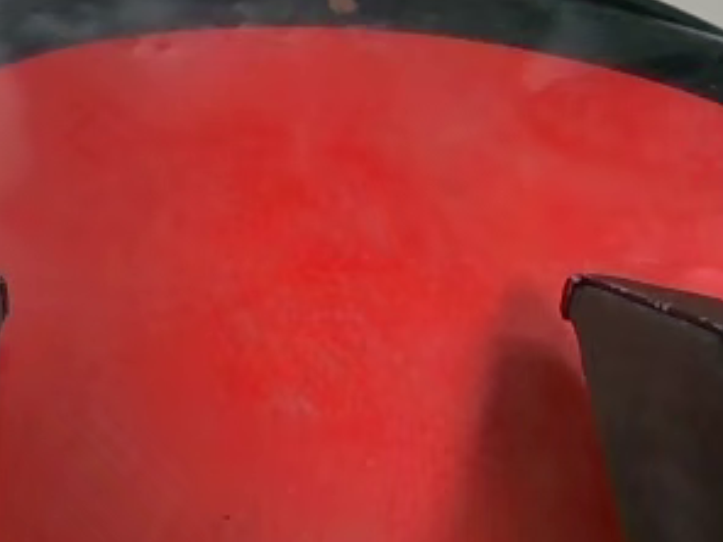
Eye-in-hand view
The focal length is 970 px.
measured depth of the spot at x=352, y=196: 130 mm
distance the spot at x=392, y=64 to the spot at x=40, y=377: 70 mm
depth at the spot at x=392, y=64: 145 mm
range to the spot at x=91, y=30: 143 mm
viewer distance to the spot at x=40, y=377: 107 mm
